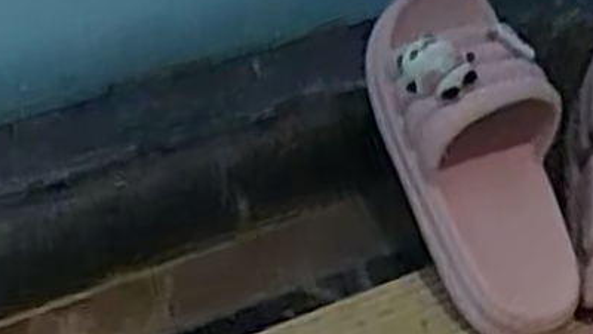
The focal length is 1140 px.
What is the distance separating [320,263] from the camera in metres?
0.80

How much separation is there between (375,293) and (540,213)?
0.389ft

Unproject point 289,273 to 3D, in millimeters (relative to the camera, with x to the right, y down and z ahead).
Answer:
(-5, 73, 789)

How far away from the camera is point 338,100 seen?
768 millimetres

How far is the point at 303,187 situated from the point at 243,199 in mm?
42

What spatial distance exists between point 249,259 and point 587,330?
0.23 metres

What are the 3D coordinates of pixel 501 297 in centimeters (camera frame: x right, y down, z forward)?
(13.1, 8.3, 72.9)

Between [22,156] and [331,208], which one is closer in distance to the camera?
[22,156]

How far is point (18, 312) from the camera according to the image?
2.445 feet

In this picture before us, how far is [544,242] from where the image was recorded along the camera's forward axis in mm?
727

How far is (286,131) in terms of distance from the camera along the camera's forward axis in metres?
0.77

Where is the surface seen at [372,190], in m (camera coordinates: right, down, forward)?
(0.053, 0.016, 0.794)

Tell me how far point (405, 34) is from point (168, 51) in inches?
6.17

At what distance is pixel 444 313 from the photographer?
736 mm

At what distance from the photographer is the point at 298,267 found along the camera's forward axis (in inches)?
31.12

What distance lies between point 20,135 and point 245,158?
0.487 ft

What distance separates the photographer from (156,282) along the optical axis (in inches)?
30.20

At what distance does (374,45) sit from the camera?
76.4 centimetres

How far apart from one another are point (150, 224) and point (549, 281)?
0.855 feet
